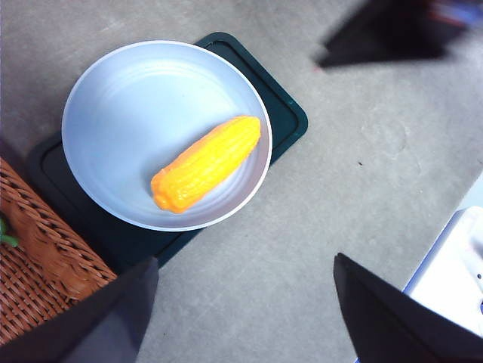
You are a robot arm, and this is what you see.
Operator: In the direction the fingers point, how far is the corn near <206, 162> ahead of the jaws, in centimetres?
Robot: 21.7 centimetres
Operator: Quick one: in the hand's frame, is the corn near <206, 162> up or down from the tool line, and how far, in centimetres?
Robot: down: 2.9 centimetres
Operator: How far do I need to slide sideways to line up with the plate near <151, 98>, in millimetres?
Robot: left: 106 millimetres
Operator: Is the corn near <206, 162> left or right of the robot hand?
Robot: left
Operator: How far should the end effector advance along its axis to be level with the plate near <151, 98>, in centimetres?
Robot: 28.1 centimetres
